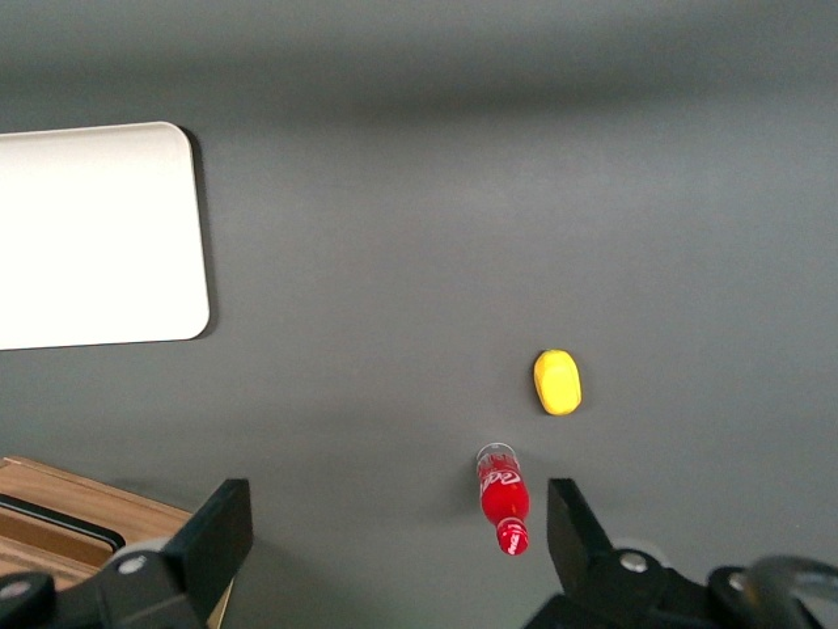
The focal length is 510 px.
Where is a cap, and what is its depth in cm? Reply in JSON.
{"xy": [513, 537], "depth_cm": 46.7}
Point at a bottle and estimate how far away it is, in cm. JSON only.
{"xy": [504, 497], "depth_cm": 51.9}
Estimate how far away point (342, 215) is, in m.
0.617
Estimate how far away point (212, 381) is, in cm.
64.9
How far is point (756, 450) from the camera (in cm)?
63.6
